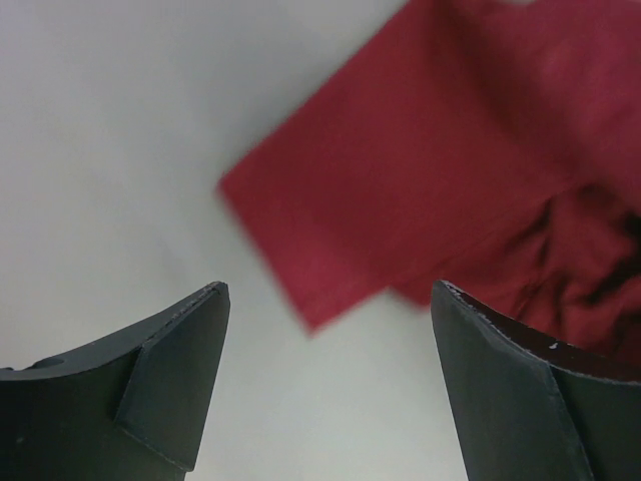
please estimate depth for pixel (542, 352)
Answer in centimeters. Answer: 8.1 centimeters
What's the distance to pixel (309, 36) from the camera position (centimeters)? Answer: 21.0 centimeters
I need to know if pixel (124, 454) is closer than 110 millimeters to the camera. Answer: yes
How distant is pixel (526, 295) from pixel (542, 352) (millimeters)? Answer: 174 millimeters
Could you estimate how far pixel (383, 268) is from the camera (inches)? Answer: 8.9 inches
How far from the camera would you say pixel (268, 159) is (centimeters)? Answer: 21.1 centimeters
